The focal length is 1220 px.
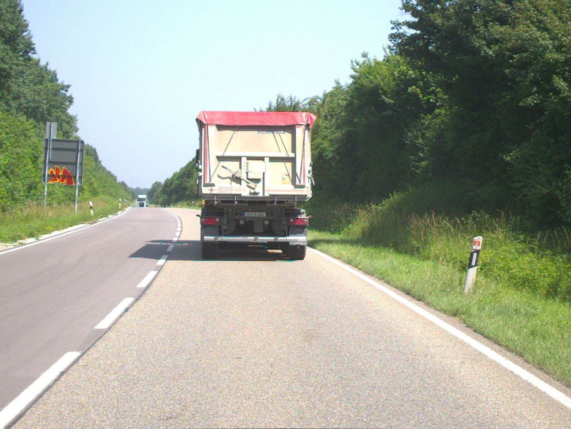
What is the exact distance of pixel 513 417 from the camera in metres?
8.51

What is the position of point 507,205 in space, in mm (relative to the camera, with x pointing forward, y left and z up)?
(34825, -6307, 257)

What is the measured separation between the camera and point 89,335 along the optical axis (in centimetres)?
1308

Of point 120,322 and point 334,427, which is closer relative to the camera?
point 334,427

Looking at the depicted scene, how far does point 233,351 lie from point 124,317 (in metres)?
3.44

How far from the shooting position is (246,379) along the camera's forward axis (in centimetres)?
1010

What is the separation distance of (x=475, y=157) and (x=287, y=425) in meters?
30.4

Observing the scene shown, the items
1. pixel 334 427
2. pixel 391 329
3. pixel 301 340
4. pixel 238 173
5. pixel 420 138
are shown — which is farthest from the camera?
pixel 420 138

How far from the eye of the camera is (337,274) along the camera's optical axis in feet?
76.0

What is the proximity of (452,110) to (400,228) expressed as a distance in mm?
7563

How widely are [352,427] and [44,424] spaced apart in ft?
6.67

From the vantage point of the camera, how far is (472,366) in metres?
11.0

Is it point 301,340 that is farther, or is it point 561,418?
point 301,340

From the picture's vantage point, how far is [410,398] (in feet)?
30.3

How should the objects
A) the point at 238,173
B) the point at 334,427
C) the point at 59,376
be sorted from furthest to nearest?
the point at 238,173 → the point at 59,376 → the point at 334,427

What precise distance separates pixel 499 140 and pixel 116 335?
22236 mm

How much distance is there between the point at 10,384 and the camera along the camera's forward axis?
31.7 feet

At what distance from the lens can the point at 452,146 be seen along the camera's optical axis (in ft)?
134

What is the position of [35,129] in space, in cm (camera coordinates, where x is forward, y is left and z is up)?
(6733, 1378, 463)

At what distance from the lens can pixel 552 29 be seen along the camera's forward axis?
1253 inches

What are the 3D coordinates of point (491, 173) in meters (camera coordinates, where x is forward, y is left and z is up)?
(37.00, -6.23, 1.22)

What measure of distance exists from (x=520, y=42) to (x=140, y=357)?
21.6m

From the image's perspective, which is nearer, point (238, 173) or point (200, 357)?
point (200, 357)
